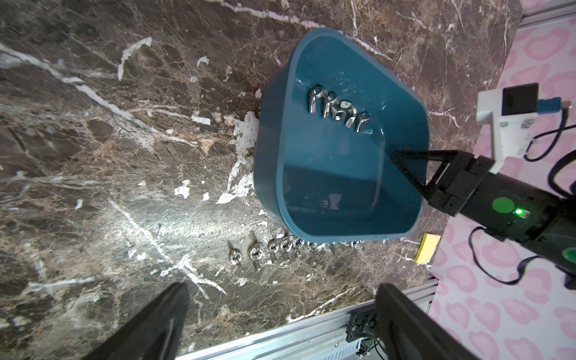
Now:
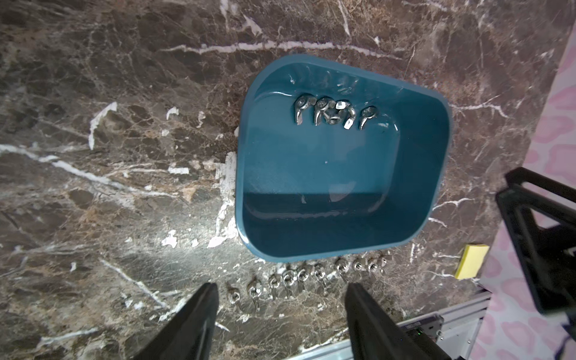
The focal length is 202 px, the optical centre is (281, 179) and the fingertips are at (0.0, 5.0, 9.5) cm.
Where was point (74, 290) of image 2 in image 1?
[76, 231]
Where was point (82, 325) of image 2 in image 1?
[78, 273]
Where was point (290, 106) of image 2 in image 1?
[305, 94]
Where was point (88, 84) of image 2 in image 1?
[126, 13]
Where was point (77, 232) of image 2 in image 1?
[89, 166]
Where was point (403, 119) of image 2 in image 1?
[387, 124]
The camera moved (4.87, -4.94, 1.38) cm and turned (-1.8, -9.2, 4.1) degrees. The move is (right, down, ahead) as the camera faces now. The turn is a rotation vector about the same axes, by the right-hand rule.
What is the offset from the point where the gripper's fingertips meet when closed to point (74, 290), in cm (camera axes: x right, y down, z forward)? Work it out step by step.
Same point in image 1: (76, 231)
Lens distortion: small
Corrected for the turn = (76, 231) rotated by (1.8, 9.2, -4.1) degrees = (137, 230)
Shift in x = 137 - 74 = 63 px
Pixels from centre = 137 - 281 = -144 px
Depth = (focal length × move right - pixels from centre × move ahead) / shift = (202 × 4.87 - (-144) × 1.38) / 63 = (983.74 - (-198.72)) / 63 = 1182.46 / 63 = 18.8 cm
Right of the camera ≈ -19.3 cm
Down from the camera ≈ 9.8 cm
Offset = (right, down, depth) - fingertips = (-19.3, 9.8, 18.8) - (0.0, 5.0, 9.5) = (-19.3, 4.8, 9.3) cm
If I closed now, would that point be between the fingertips? no
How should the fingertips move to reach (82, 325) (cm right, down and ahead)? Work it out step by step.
Same point in image 1: (78, 273)
Lens distortion: small
Corrected for the turn = (78, 273) rotated by (1.8, 9.2, -4.1) degrees = (142, 265)
Shift in x = 142 - 82 = 60 px
Pixels from centre = 142 - 281 = -139 px
Depth = (focal length × move right - pixels from centre × move ahead) / shift = (202 × 4.87 - (-139) × 1.38) / 60 = (983.74 - (-191.82)) / 60 = 1175.56 / 60 = 19.6 cm
Right of the camera ≈ -19.4 cm
Down from the camera ≈ 13.4 cm
Offset = (right, down, depth) - fingertips = (-19.4, 13.4, 19.6) - (0.0, 5.0, 9.5) = (-19.4, 8.4, 10.1) cm
If I closed now, would that point be between the fingertips? no
